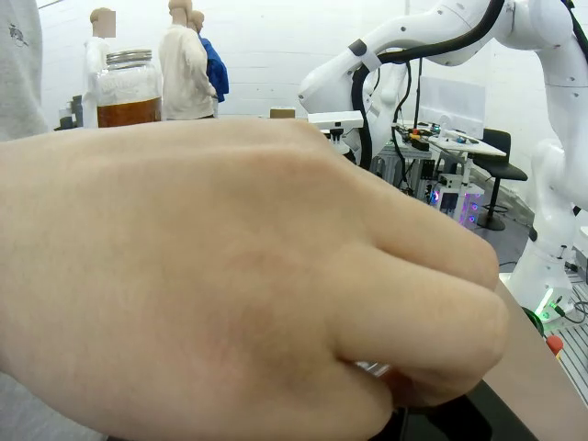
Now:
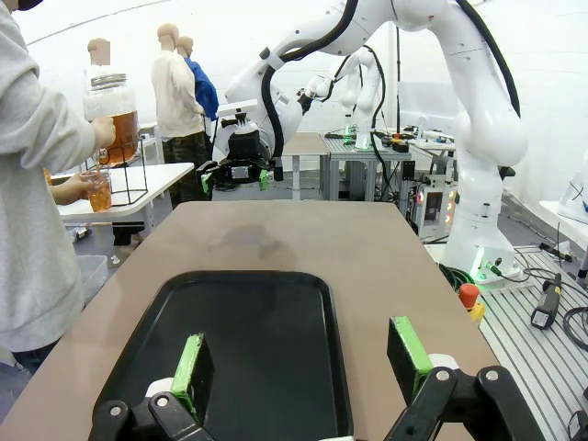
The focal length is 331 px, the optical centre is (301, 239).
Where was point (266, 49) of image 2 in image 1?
[360, 42]
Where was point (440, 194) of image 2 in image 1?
[455, 195]
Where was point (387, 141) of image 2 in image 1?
[405, 137]
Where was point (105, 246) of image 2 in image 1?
hidden
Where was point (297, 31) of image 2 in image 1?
[402, 28]
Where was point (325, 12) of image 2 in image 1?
[437, 11]
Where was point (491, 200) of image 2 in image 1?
[568, 242]
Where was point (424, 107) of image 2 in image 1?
[448, 106]
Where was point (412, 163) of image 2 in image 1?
[432, 162]
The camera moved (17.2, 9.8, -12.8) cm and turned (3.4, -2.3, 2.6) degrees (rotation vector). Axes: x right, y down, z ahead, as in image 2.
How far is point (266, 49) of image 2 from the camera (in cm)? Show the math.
Same point in image 1: (360, 42)
Lens distortion: too large to triangulate
Depth by eye ≈ 61.5 cm
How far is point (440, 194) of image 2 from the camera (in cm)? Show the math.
Same point in image 1: (455, 195)
Lens distortion: too large to triangulate
Depth by eye ≈ 243.9 cm
